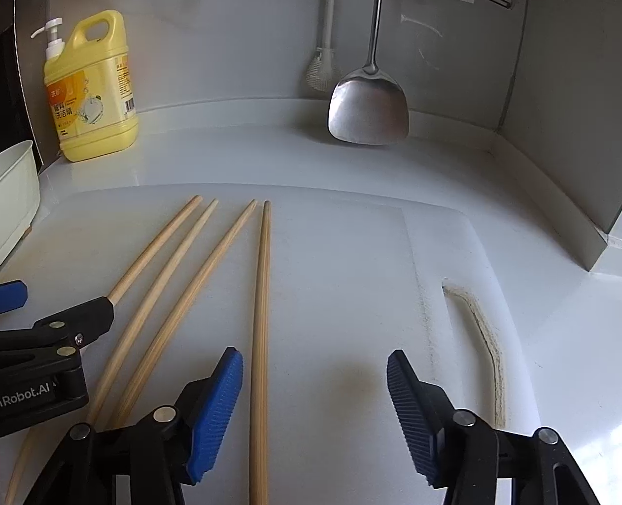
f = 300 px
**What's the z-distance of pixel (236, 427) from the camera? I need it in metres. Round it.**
Approx. 0.10m.

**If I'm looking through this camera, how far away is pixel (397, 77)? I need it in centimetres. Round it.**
Approx. 36cm.

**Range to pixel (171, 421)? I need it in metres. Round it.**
Approx. 0.06m.

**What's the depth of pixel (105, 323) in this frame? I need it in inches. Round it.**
Approx. 5in.

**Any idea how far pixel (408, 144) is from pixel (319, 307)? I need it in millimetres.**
Approx. 304mm.

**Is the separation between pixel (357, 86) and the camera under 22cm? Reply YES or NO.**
NO.

